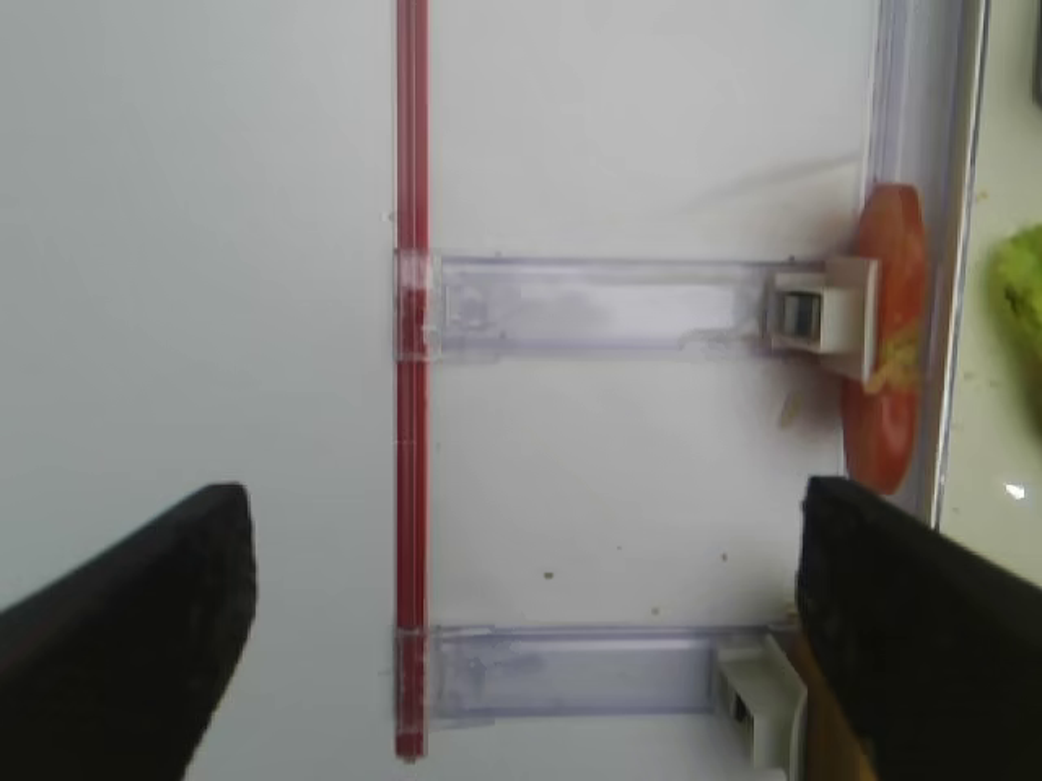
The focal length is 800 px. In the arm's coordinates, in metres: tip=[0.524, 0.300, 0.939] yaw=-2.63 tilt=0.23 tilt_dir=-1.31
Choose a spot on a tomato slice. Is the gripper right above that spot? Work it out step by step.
Tomato slice: at (881, 410)
Spot straight below the gripper: (493, 361)
Error right in the image ≈ 0.113 m
Error up in the image ≈ -0.007 m
Image right, in the arm's axes = (cos(yaw), sin(yaw)) = (cos(-2.63), sin(-2.63)) = (-0.872, -0.490)
Image up, in the arm's axes = (-sin(yaw), cos(yaw)) = (0.490, -0.872)
Move = error right * image right + error up * image up = 0.113 * (-0.872, -0.490) + (-0.007) * (0.490, -0.872) = (-0.102, -0.049) m
New position = tip + move = (0.524, 0.300) + (-0.102, -0.049) = (0.422, 0.251) m
Distance to move = sqrt((-0.102)^2 + (-0.049)^2) = 0.113 m
Lined up (within 0.02 m)? 0.113 >= 0.02, so no
